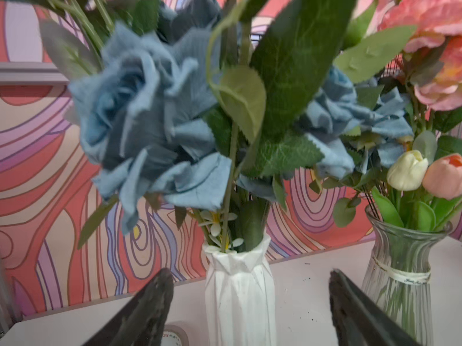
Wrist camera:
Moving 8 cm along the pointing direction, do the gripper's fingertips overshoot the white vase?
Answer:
Yes
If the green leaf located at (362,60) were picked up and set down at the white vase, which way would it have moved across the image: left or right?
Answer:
Left
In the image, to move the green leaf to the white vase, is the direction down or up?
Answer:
Down
